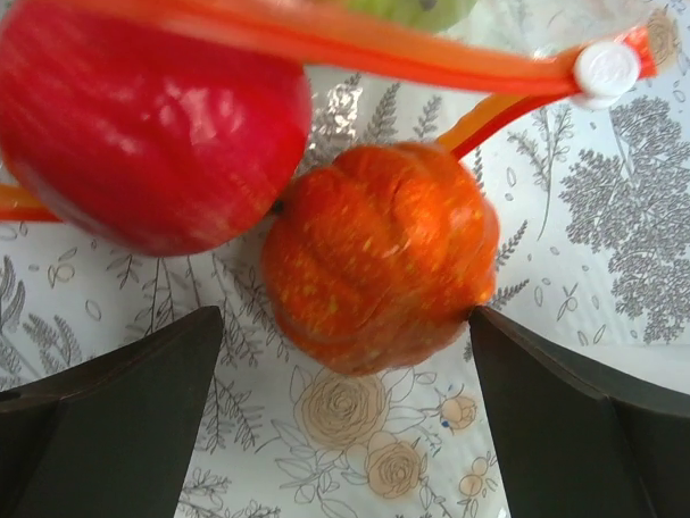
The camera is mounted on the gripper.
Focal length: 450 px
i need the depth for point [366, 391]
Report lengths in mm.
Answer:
196
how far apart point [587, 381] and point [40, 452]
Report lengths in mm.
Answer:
92
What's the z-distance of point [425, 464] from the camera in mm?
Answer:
207
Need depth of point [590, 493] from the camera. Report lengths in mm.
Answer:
75
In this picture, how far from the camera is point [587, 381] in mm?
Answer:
84
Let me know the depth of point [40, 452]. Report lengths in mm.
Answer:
63
